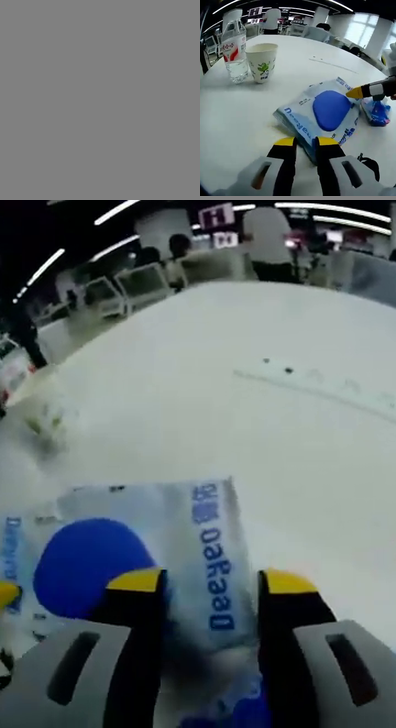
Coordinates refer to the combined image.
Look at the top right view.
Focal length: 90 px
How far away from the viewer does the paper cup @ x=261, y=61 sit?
14.5 centimetres, roughly.
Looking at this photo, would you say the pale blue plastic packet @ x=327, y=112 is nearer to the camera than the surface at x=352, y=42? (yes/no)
yes
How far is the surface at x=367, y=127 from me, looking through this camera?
It's 15.6 centimetres away.
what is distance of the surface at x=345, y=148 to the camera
The surface at x=345, y=148 sits about 12.0 centimetres away.
